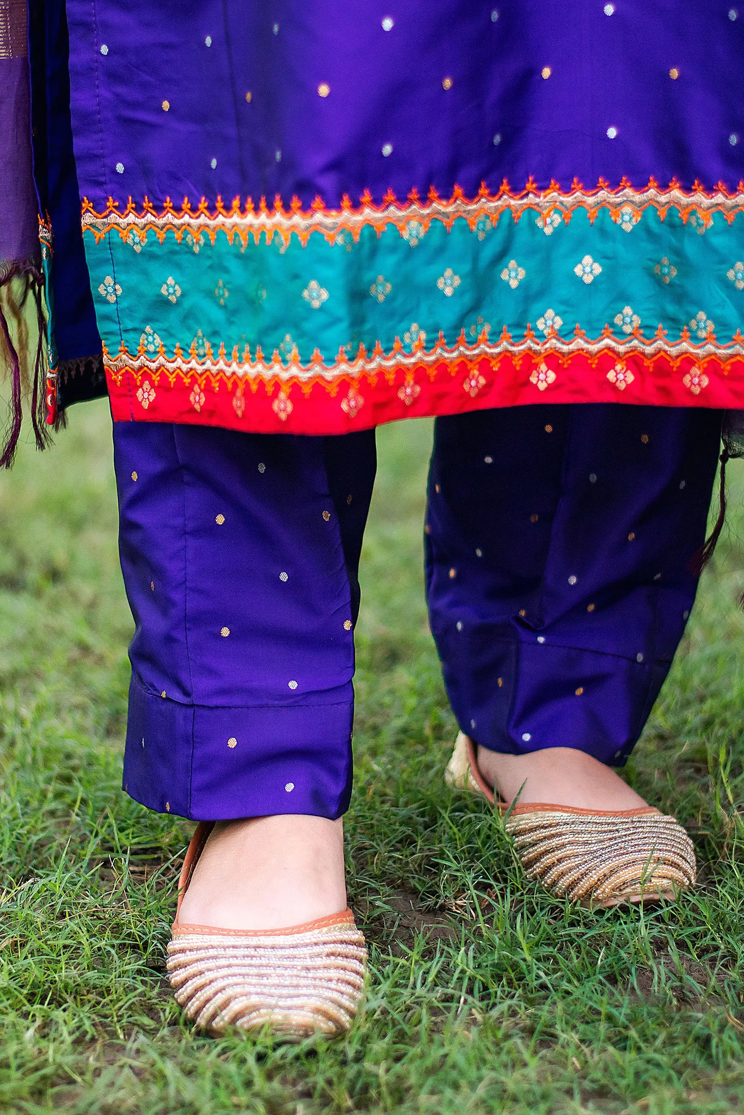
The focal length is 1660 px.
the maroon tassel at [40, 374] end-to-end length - 92 mm
